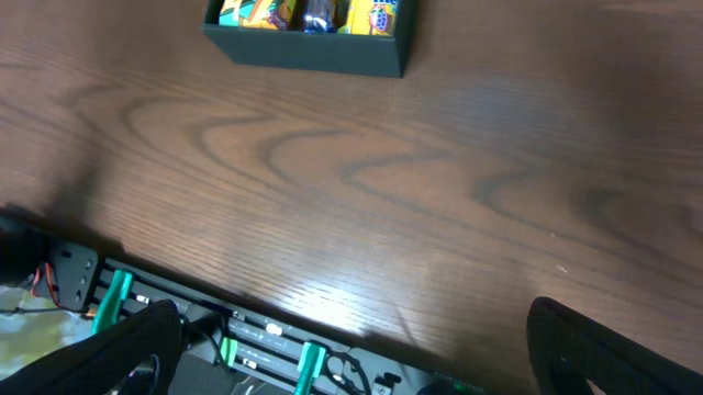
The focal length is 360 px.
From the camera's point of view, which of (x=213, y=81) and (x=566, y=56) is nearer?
(x=566, y=56)

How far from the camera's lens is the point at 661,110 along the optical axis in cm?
32.8

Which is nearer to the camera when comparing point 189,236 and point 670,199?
point 670,199

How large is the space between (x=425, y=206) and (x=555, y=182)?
12.4 centimetres

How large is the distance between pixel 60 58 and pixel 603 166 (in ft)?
2.22

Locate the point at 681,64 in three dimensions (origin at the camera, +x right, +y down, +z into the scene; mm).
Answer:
(311, -123, 330)

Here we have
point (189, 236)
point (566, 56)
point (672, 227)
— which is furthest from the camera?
point (189, 236)

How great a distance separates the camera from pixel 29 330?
383 mm

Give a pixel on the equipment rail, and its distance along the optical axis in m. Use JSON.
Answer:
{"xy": [253, 346], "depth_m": 0.361}

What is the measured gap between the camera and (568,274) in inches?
12.76

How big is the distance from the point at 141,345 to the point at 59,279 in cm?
43.5

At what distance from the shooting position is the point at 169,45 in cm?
45.5

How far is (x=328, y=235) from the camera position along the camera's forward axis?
14.81 inches

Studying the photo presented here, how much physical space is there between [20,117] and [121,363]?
599mm

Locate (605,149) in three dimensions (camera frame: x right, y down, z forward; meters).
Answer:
(0.243, -0.044, 0.333)

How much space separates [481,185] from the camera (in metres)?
0.35

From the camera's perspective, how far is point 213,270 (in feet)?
1.30

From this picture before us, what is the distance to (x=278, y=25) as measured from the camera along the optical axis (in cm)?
35.2
